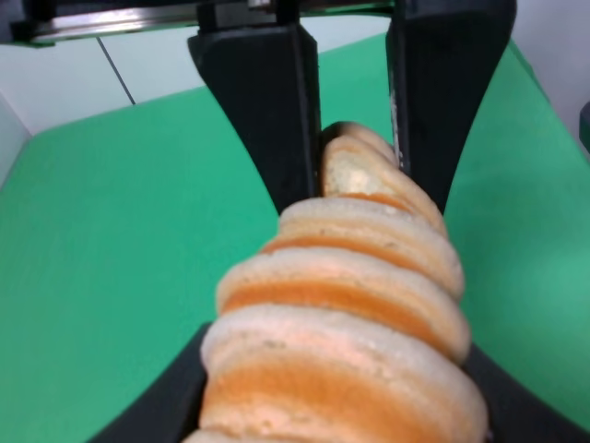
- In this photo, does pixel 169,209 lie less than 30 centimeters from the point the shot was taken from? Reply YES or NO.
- NO
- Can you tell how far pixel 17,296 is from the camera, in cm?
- ~44.8 centimeters
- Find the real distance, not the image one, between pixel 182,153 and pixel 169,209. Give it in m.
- ~0.071 meters
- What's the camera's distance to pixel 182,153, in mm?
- ~520 millimeters
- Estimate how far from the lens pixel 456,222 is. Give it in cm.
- ~35.9 centimeters
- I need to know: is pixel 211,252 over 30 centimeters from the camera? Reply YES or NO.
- YES
